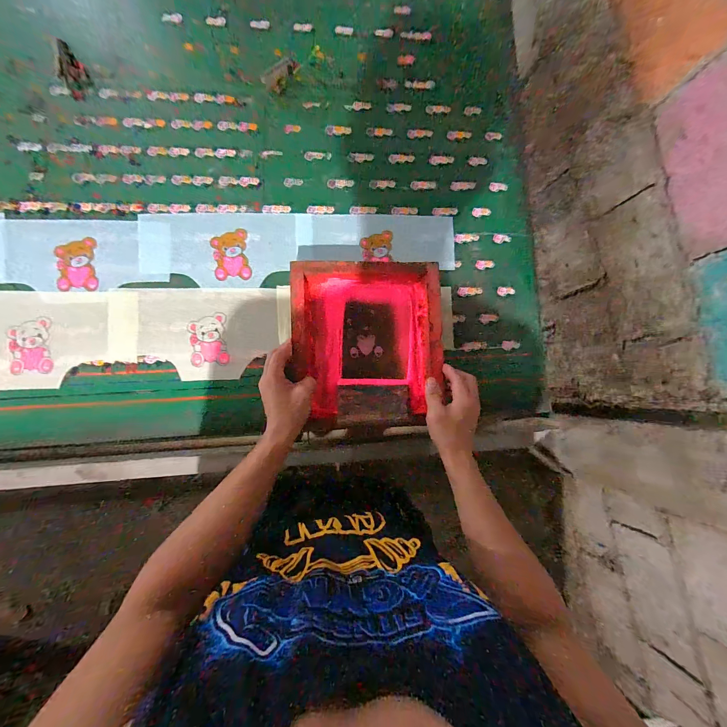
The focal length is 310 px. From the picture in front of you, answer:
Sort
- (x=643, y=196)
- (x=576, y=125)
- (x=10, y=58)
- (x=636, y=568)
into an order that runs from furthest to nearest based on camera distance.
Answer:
1. (x=636, y=568)
2. (x=576, y=125)
3. (x=643, y=196)
4. (x=10, y=58)

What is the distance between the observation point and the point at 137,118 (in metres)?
0.534

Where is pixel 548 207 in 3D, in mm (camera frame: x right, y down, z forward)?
(668, -564, 1126)

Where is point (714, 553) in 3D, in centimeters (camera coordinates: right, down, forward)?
(93.9, 50.9, 83.2)

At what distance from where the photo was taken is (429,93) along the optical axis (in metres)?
0.598

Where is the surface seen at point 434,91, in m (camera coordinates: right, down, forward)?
(0.137, -0.524, 0.600)

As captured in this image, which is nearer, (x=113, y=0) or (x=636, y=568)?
(x=113, y=0)

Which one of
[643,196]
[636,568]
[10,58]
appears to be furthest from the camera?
[636,568]

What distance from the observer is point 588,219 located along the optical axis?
101.0 centimetres

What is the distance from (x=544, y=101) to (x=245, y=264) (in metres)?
1.183

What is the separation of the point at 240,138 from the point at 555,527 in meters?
1.744

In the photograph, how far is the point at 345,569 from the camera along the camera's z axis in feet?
1.162

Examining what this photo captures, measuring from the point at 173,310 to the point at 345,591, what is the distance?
18.81 inches

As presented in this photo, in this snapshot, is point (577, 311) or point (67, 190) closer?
point (67, 190)

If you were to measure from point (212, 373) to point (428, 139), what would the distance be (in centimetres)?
58.2

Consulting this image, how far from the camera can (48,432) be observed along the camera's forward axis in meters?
0.521

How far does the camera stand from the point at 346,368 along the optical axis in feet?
1.746

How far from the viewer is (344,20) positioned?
1.897 ft

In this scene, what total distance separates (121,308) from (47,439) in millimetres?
253

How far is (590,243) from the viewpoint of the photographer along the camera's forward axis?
3.343 feet

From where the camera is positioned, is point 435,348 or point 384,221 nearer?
point 435,348

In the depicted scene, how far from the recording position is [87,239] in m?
0.509

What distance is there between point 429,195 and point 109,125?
0.562 m
